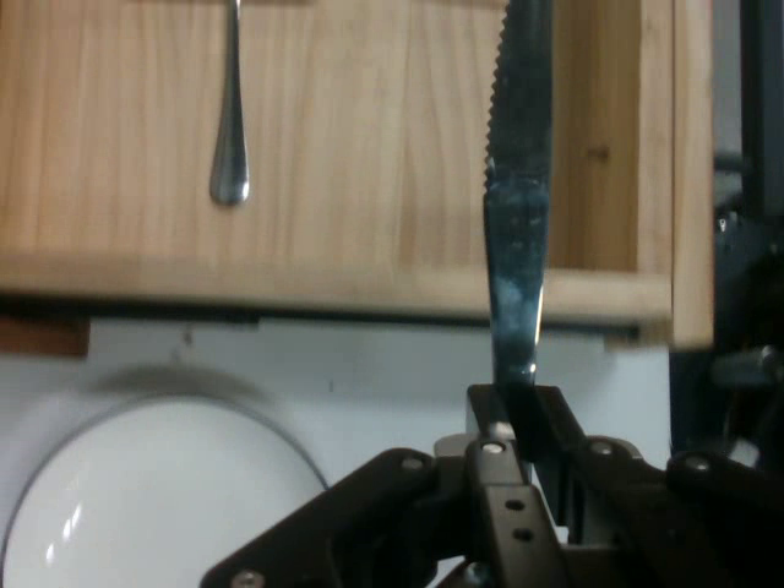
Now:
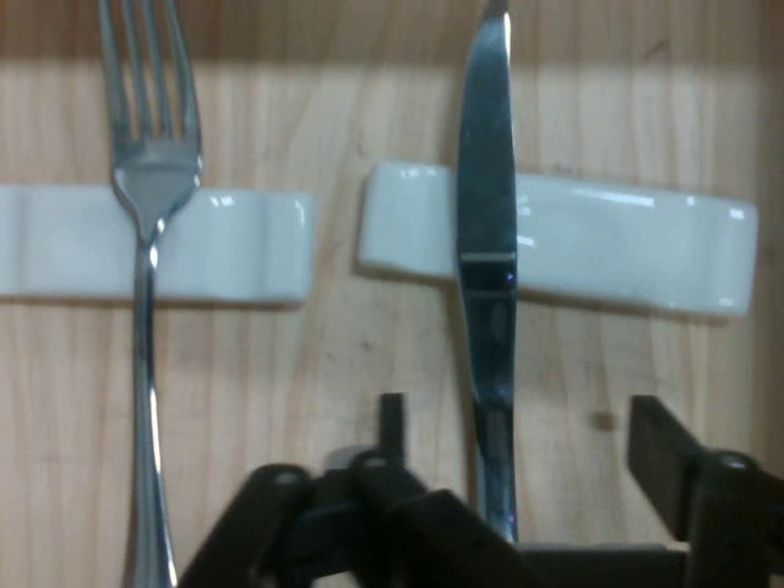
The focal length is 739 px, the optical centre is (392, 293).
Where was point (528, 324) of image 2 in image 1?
[437, 10]
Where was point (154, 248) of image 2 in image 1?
out of view
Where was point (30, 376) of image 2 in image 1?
[166, 40]
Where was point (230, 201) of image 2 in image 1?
out of view
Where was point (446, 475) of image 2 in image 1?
[393, 89]
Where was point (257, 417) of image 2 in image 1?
[291, 60]
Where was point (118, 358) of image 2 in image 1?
[215, 29]
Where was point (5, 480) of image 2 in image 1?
[152, 94]
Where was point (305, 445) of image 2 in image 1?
[317, 74]
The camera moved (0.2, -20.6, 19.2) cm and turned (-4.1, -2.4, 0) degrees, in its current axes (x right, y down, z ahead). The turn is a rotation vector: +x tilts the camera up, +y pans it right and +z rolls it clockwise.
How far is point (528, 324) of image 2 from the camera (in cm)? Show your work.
Same point in image 1: (437, 10)
Lens distortion: small
With the camera's turn undone = (437, 10) rotated by (4.1, 2.4, 0) degrees = (470, -54)
Shift in y = -54 − 324 = -378 px
Pixels from centre = -54 − 293 = -347 px
Depth = (focal length × move down − pixels from centre × move ahead) ÷ shift = (739 × (-20.6) − (-347) × 19.2) ÷ (-378) = (-15223.4 − (-6662.4)) ÷ (-378) = -8561 ÷ (-378) = 22.6 cm
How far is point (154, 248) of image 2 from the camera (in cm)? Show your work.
Same point in image 1: out of view, so can't triangulate
Estimated depth ≈ 23.1 cm
